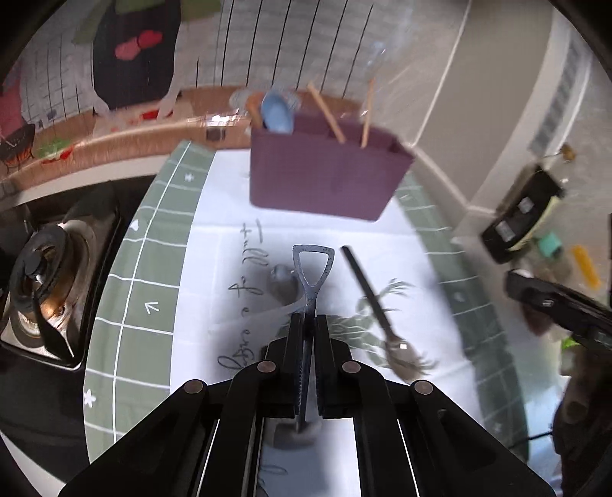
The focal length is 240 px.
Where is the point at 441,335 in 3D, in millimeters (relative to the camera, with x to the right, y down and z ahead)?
(149, 86, 221)

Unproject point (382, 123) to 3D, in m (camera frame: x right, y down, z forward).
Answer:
(0.144, -0.258, 0.382)

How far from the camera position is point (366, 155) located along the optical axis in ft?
0.752

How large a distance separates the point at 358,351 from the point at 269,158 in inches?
8.27

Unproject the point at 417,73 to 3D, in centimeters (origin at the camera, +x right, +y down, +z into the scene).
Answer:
(20.0, -33.6, 29.4)

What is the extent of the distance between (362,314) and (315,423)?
0.371ft

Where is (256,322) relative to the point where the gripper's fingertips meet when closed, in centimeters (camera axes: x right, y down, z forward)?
(-4.4, 2.1, 6.7)

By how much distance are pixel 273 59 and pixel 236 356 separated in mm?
391

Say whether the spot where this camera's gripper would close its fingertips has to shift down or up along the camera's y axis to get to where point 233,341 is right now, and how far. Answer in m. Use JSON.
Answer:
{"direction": "down", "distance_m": 0.035}

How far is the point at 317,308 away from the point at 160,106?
0.391 meters

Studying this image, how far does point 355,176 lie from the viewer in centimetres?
25.2

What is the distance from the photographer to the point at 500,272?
32.0cm

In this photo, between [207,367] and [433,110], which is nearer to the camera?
[207,367]

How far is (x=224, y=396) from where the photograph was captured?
6.8 cm

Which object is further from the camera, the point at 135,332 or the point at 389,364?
the point at 389,364

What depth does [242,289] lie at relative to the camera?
8.43 inches

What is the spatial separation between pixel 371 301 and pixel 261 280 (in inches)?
4.41

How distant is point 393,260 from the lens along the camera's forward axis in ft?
0.908

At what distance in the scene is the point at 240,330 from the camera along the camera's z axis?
0.190 meters

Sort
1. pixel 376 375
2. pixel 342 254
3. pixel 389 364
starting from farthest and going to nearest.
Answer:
pixel 342 254 > pixel 389 364 > pixel 376 375

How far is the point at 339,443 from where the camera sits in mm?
143

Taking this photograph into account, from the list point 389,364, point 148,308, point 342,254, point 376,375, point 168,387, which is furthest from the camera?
point 342,254

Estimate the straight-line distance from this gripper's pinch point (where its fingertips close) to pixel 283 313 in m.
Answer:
0.082

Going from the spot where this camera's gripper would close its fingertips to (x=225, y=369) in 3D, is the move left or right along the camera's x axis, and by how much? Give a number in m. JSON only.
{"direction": "left", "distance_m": 0.065}

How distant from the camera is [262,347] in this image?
18.4 centimetres

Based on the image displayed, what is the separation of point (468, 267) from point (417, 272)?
0.107 metres
